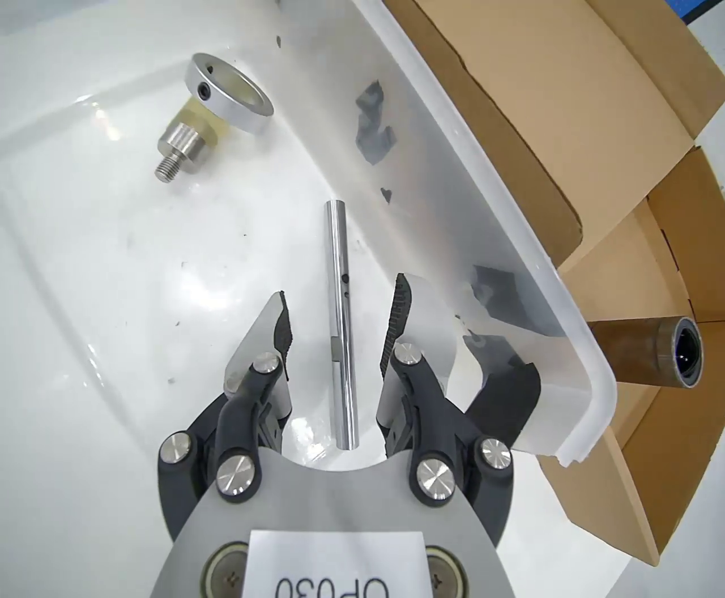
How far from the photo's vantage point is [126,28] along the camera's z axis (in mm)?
154

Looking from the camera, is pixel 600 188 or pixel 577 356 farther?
pixel 600 188

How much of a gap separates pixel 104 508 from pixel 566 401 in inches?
9.16

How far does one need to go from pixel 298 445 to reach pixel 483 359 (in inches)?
4.78

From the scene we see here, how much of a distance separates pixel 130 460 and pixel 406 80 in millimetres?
221

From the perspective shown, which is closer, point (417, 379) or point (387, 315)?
point (417, 379)

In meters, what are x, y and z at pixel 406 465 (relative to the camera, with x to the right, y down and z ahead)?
(0.013, 0.038, 0.065)

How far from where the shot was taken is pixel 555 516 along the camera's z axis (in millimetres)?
218

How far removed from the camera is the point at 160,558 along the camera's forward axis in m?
0.142

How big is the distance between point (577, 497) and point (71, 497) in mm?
329

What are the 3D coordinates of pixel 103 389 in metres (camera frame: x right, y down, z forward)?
(-0.129, 0.043, 0.142)

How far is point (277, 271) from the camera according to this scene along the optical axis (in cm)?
17.0

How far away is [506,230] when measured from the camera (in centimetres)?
10.6

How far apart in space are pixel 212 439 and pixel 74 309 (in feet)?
0.431

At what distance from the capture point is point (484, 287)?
133mm

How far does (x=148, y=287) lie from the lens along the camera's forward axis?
0.494 ft

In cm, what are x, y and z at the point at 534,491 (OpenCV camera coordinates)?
(14.9, 14.8, 21.3)

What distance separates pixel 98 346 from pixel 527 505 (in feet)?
1.027

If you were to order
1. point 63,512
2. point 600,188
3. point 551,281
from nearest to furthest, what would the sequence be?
point 551,281 → point 63,512 → point 600,188

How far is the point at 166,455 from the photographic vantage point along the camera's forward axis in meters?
0.069

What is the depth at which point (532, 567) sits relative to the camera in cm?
20.8

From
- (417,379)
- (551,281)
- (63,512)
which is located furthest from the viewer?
(63,512)

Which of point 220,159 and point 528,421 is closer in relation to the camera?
point 528,421
